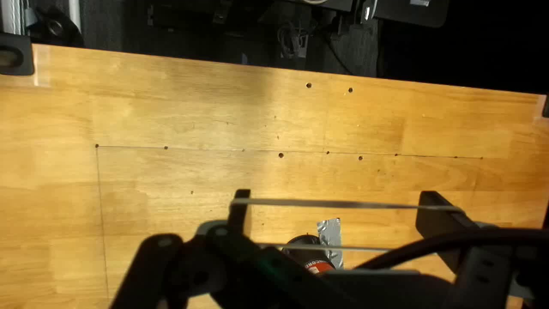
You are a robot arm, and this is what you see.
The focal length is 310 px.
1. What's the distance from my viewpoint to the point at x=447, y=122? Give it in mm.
635
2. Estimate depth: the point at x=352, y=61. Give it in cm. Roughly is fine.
141
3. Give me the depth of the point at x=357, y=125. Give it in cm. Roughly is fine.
59
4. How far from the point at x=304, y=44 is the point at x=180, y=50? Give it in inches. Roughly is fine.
18
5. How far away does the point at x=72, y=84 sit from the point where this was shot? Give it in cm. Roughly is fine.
47
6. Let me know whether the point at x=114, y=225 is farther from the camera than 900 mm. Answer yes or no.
no
